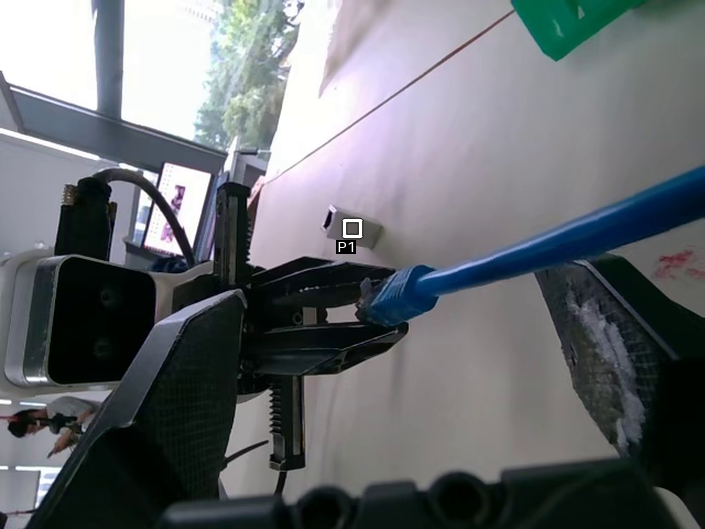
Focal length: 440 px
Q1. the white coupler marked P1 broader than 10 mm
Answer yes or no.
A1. Yes.

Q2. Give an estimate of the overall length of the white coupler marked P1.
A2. 40 mm.

